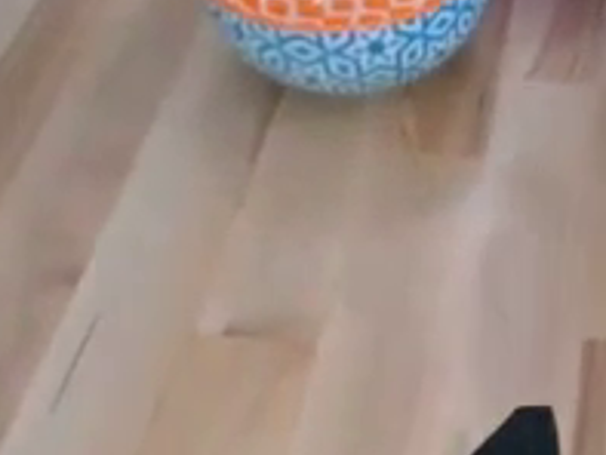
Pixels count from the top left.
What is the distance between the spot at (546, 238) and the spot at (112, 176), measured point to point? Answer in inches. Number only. 6.5
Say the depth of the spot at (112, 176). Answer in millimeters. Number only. 406
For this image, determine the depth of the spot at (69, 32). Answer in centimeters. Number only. 47.1
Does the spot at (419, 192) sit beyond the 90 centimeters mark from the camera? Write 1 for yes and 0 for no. 0
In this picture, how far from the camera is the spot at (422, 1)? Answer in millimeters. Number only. 442
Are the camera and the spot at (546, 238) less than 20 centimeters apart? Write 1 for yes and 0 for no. 0
